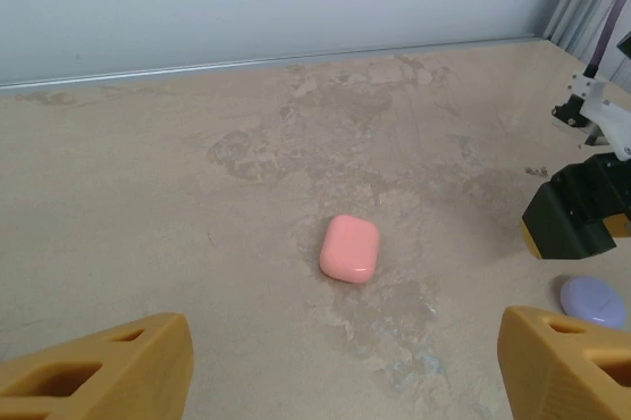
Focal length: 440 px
**How wide is the pink case at pixel (350, 248) from the gripper's point of view, in m? A rough figure will do.**
About 0.04 m, judging by the image.

**What's the camera depth reading for the purple case at pixel (592, 300), in m? A rough figure will do.**
The depth is 0.36 m.

**The purple case at pixel (592, 300) from the pink case at pixel (350, 248), distance, in m? A rough figure will do.**
My estimate is 0.20 m.

